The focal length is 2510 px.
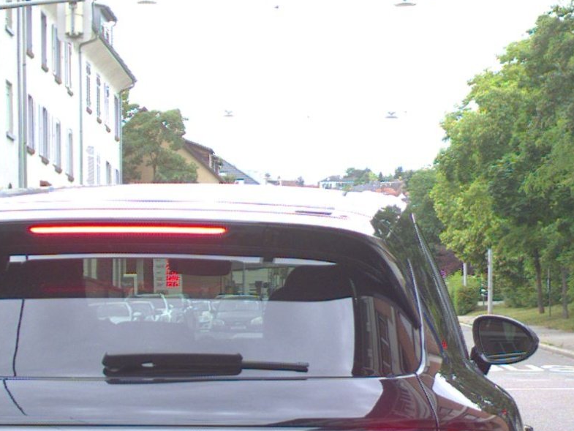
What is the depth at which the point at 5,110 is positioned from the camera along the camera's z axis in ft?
230

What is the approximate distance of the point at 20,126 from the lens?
7317 cm

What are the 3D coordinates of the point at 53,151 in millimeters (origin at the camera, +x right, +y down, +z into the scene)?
(-7415, -2024, 80195)

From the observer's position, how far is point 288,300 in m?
5.48

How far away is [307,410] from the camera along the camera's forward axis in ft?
17.8

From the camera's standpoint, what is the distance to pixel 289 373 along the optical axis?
17.8ft

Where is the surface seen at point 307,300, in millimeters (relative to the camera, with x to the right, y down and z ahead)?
(44, 184, 5466)

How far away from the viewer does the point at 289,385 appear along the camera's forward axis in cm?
536

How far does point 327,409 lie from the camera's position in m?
5.35

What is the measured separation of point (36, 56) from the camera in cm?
7691

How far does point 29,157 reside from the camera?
74583 mm
